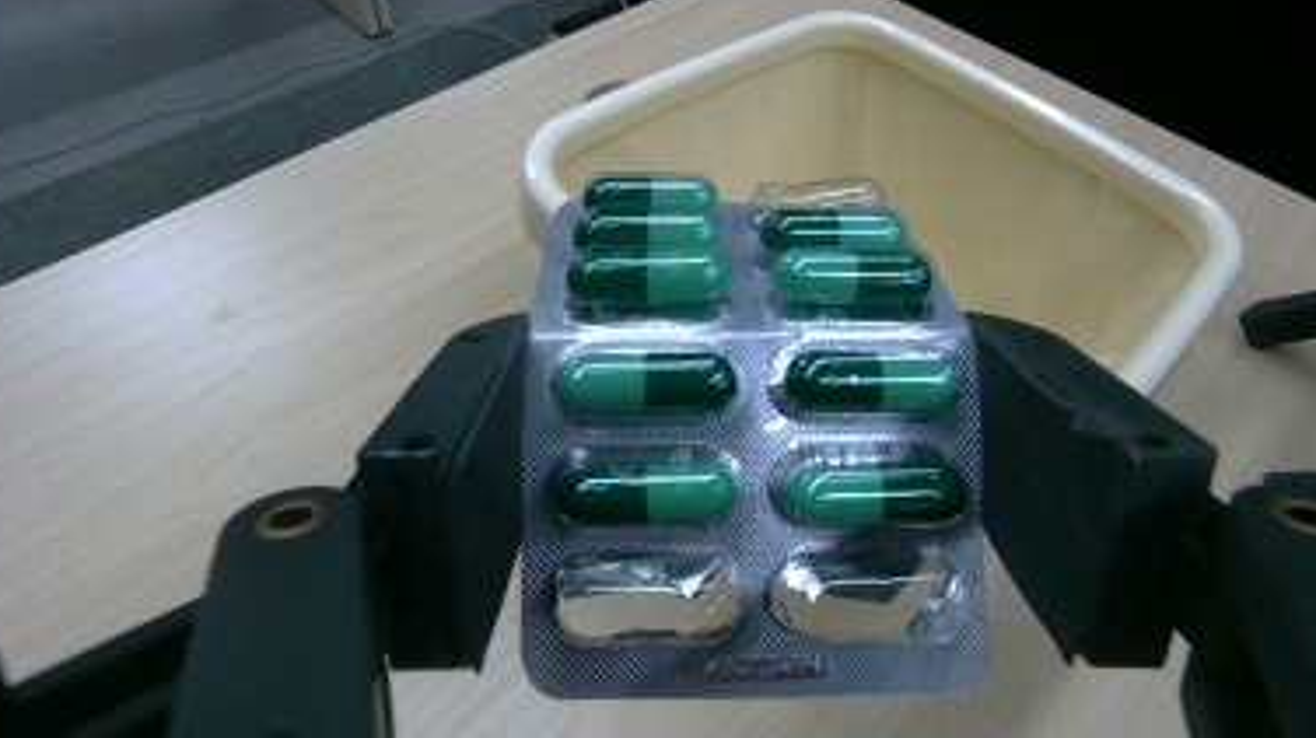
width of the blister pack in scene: 5.4 cm
